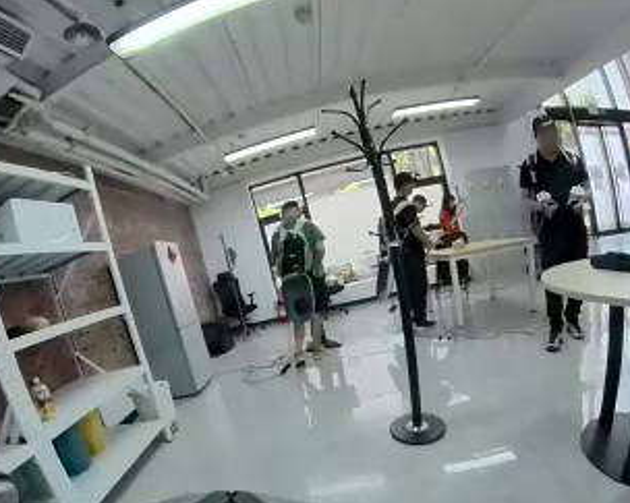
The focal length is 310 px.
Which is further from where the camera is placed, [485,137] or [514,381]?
[485,137]

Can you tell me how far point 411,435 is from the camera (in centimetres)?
134.6

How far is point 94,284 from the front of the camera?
7.326 feet

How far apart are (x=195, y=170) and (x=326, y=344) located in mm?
3358

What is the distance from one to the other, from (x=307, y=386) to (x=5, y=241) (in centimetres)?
216.9

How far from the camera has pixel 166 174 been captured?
3701mm

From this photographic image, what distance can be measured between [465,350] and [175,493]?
2295 mm

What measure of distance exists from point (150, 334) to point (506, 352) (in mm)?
2873

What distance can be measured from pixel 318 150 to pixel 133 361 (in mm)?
4186

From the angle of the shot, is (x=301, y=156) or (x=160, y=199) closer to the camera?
(x=160, y=199)

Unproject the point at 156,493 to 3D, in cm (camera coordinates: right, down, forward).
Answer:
(-74.7, 115.9, 108.8)

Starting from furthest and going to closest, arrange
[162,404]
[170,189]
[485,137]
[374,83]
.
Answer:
[485,137]
[170,189]
[374,83]
[162,404]

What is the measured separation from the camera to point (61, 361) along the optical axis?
1.58 meters

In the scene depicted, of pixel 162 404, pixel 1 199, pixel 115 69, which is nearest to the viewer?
pixel 1 199

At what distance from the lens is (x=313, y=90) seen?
3.56 meters

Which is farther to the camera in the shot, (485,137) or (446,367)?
(485,137)

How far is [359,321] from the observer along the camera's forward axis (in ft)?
13.46

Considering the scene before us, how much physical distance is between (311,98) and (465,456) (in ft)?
11.68

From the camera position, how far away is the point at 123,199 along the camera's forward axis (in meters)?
3.21

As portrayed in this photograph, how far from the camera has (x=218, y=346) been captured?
3.85 meters

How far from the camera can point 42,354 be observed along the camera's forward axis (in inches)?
57.16

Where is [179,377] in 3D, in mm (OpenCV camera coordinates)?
(-1180, 1075, 2421)

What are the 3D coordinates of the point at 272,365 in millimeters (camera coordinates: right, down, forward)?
(-400, 1118, 2972)
